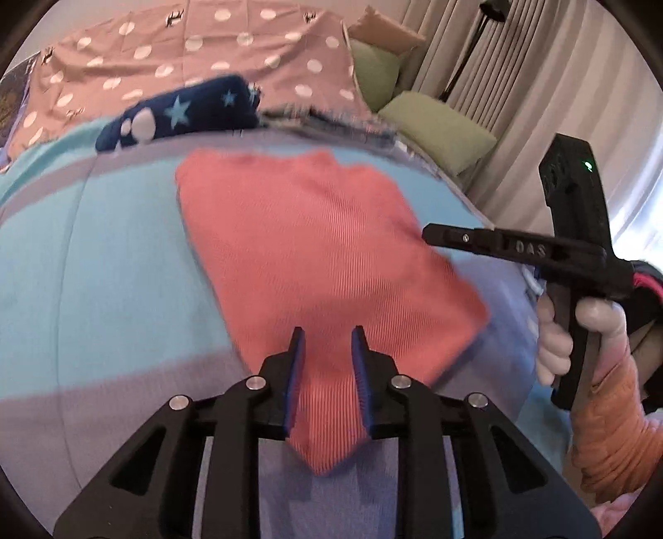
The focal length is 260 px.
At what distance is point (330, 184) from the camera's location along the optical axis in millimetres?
250

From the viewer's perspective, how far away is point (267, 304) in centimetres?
14.0

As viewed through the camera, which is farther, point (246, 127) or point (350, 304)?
point (246, 127)

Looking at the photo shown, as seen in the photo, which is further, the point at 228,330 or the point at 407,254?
the point at 407,254

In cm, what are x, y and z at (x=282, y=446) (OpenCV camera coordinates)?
(-2.4, 9.2, 10.8)

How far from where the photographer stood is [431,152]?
0.870 meters

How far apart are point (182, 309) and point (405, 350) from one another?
0.468 feet

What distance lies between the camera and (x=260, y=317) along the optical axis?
0.133 m

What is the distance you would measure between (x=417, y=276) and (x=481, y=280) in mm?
140

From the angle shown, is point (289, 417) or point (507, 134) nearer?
point (289, 417)

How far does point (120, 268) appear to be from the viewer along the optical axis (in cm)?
14.0

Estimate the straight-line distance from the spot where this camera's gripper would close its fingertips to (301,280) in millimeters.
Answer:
42

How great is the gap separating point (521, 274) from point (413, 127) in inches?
31.38

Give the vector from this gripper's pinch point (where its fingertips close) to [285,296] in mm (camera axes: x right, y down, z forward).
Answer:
(-25, -19, 16)

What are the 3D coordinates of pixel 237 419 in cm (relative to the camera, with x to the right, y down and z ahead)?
(-2.5, 4.1, 5.8)

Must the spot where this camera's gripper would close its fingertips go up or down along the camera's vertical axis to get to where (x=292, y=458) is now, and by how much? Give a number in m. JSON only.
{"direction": "down", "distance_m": 0.063}

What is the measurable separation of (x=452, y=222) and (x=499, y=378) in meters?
0.281

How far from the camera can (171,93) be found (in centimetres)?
31.4

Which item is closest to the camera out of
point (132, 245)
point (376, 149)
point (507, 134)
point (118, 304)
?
point (118, 304)

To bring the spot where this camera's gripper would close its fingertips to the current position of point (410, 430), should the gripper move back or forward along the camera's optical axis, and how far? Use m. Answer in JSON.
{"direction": "back", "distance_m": 0.075}

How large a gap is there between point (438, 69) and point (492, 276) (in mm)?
1305

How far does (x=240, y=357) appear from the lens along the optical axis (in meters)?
0.134

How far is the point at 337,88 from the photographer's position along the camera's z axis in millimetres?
839

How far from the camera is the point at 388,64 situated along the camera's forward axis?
3.226ft

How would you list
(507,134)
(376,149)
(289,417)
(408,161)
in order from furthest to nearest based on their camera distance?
(507,134)
(408,161)
(376,149)
(289,417)

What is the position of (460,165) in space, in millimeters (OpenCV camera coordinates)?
(516, -407, 839)

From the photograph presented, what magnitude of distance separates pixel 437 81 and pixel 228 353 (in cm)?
149.6
